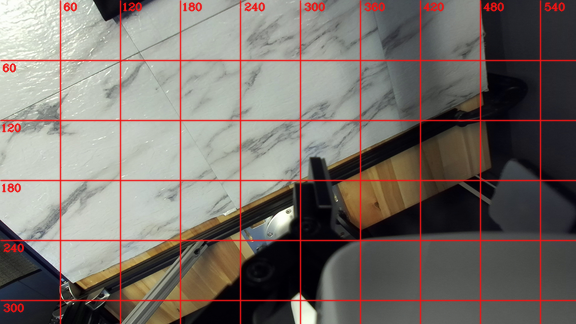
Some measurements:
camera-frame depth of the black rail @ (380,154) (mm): 532
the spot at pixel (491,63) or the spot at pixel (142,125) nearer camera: spot at pixel (142,125)
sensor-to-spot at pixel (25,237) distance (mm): 484
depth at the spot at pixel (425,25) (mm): 455
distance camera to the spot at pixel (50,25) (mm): 373
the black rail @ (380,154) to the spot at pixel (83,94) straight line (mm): 449
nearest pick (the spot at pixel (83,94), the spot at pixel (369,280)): spot at pixel (369,280)
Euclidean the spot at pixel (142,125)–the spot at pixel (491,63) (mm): 588
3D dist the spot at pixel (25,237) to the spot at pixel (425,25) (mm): 676
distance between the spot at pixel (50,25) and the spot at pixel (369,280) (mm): 459
